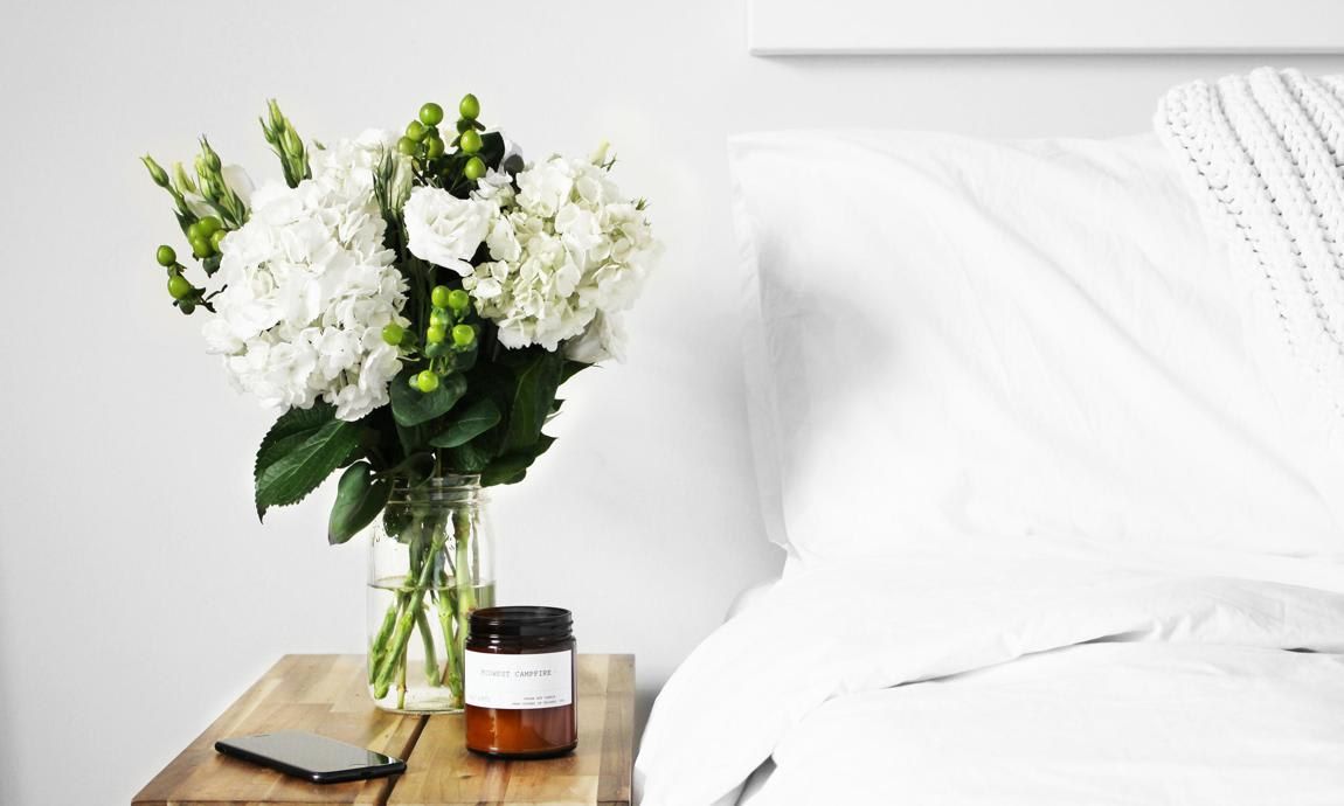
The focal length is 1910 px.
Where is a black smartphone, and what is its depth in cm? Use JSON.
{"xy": [311, 757], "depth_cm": 120.2}
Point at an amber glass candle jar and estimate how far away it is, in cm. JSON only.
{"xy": [520, 682], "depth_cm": 122.2}
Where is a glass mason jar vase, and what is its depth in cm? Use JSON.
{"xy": [424, 591], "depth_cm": 133.0}
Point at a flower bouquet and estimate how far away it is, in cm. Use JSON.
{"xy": [406, 342], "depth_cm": 125.1}
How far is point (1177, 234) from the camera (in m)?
1.425
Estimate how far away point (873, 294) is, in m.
1.451
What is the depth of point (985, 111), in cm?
162.7
